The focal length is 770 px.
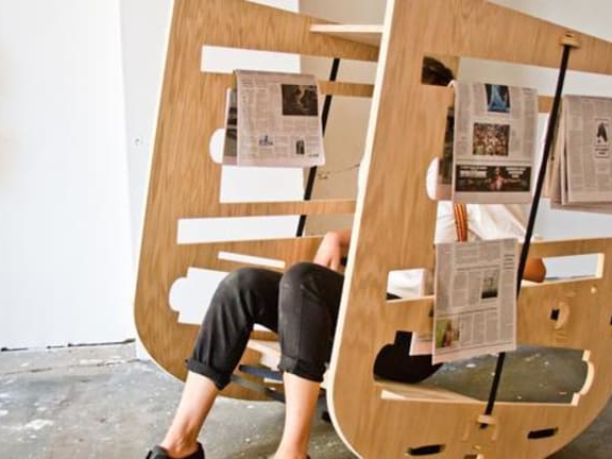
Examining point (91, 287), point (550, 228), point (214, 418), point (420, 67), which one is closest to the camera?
point (420, 67)

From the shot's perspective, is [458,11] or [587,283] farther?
[587,283]

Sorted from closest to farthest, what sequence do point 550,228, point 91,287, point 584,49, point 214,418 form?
point 584,49, point 214,418, point 91,287, point 550,228

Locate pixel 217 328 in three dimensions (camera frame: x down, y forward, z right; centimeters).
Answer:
(21, 160, -18)

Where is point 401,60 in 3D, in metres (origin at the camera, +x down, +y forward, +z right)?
(-0.28, 1.27, 0.16)

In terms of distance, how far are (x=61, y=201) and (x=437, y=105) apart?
66.2 inches

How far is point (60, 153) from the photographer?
103 inches

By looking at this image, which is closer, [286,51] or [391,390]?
[391,390]

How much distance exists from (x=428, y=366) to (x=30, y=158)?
5.26 ft

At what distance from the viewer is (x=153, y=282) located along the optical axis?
5.78ft

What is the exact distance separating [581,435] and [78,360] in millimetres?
1588

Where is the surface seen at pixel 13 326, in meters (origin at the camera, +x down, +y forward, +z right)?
(0.34, 2.66, -1.02)

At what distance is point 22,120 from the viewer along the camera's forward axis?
8.43 ft

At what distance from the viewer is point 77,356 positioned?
8.53ft

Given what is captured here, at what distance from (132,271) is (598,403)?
1.57 metres

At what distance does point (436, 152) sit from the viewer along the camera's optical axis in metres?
1.34

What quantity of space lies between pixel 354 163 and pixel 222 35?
1.31m

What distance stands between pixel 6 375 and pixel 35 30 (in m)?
1.13

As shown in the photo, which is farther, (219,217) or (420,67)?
(219,217)

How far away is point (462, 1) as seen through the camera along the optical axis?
1326 mm

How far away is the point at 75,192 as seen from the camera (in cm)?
263

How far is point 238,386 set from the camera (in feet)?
6.29

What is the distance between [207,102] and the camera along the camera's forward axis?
1.75m
